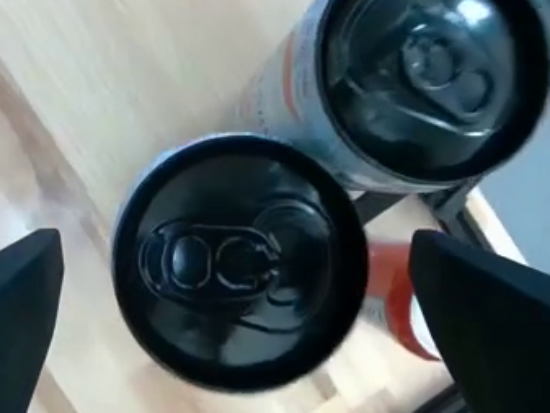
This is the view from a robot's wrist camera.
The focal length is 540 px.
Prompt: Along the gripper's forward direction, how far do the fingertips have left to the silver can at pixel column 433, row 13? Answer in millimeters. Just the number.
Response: 31

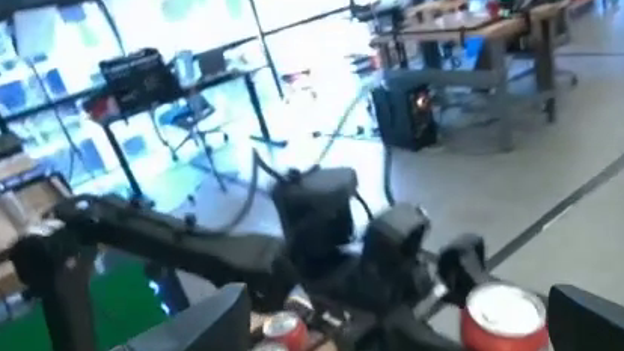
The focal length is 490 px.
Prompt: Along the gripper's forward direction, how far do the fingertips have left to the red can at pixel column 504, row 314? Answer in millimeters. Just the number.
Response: 213

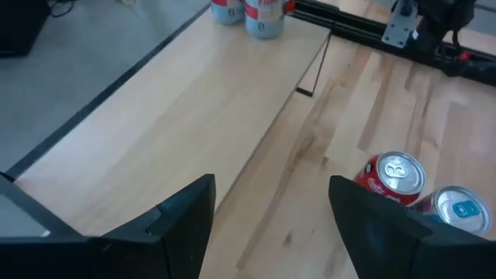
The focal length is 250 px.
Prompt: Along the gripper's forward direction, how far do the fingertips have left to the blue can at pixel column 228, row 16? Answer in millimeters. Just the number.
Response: 315

